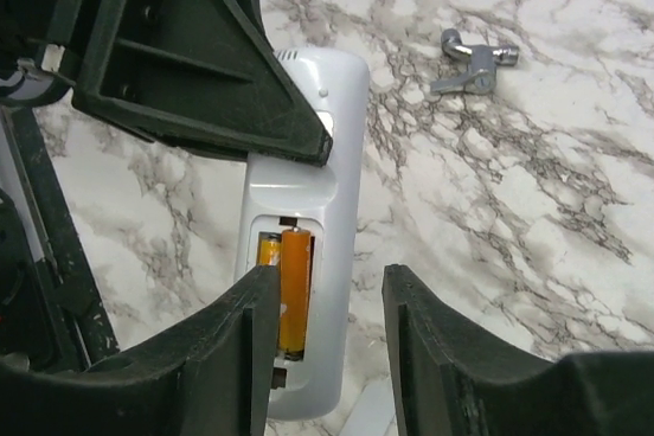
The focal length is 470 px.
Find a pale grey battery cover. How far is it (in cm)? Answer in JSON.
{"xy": [365, 428], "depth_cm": 32.7}
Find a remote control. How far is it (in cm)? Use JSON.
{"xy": [303, 226], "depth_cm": 16.9}
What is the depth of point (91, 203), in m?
0.468
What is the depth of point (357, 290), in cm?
38.2
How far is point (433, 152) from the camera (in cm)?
44.6
